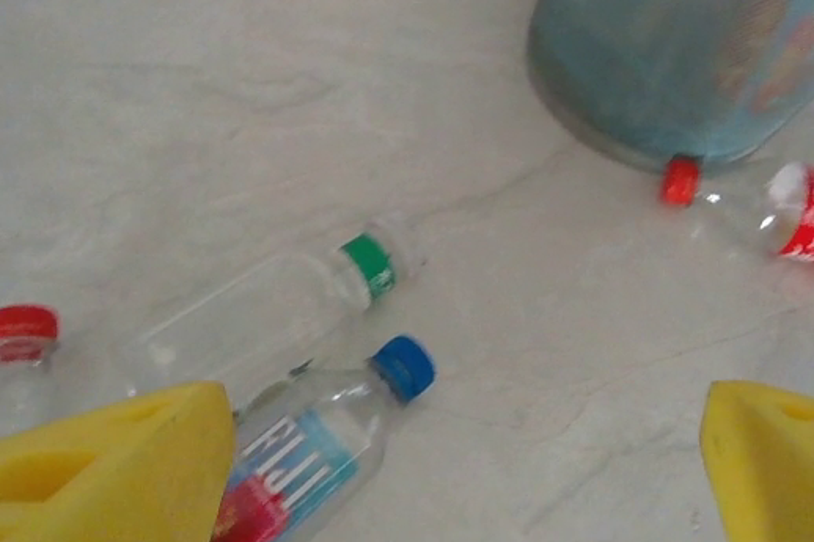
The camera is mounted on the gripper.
Would turning the camera right swing it toward or away from the red-labelled bottle seen at column 795, row 214?
Toward.
If the lens is focused on the blue-capped bottle seen at column 321, row 439, should I tell the photographer to turn the focus farther or nearer to sharpen the red-labelled bottle seen at column 795, row 214?
Farther.
Which side of the blue-capped bottle seen at column 321, row 439, left or right from the camera's view, is farther from the red-labelled bottle seen at column 795, row 214 for a hand to reach in?
Left.
